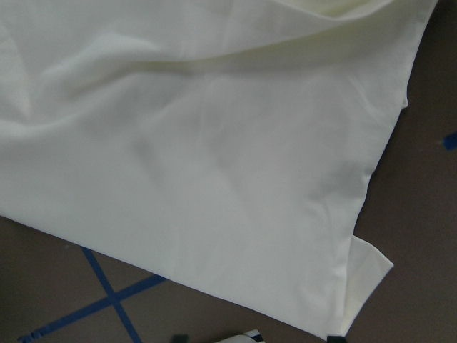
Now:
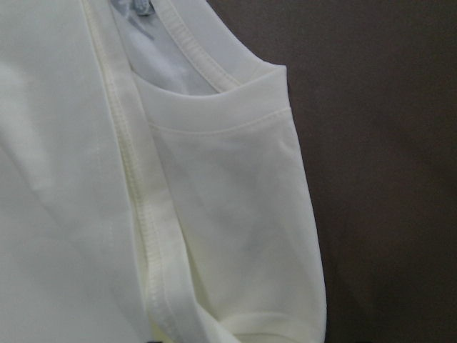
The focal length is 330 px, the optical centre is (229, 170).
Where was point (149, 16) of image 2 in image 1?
out of view
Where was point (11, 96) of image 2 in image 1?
out of view
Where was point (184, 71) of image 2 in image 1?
out of view
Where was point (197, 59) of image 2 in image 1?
out of view
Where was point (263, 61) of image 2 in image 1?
out of view
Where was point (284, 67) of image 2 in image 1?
out of view
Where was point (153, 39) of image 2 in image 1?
out of view
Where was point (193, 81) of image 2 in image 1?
out of view
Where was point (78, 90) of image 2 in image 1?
out of view
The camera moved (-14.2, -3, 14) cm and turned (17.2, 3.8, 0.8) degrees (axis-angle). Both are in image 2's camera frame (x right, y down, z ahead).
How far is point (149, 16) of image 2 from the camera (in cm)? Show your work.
In image 1: out of view, so can't triangulate
Depth ≈ 19.1 cm
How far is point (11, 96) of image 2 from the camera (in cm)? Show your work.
In image 1: out of view, so can't triangulate
Depth ≈ 20.8 cm
